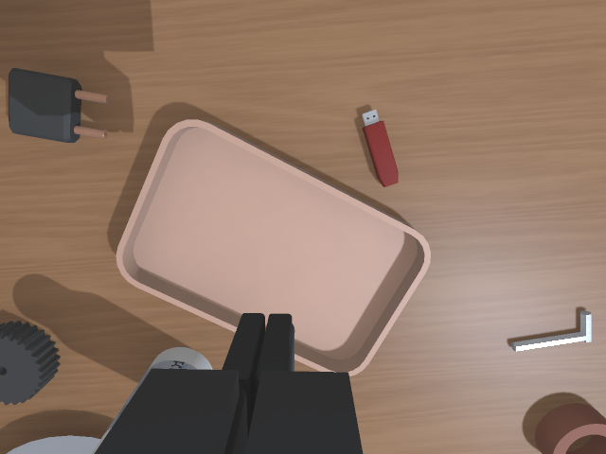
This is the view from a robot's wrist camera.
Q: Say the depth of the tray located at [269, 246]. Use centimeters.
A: 22.6 cm.
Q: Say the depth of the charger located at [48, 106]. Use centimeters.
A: 19.7 cm.
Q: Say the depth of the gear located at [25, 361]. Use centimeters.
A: 22.8 cm.
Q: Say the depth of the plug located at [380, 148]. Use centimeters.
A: 20.7 cm.
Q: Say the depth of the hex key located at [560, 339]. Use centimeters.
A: 23.8 cm.
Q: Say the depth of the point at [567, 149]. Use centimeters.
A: 21.5 cm.
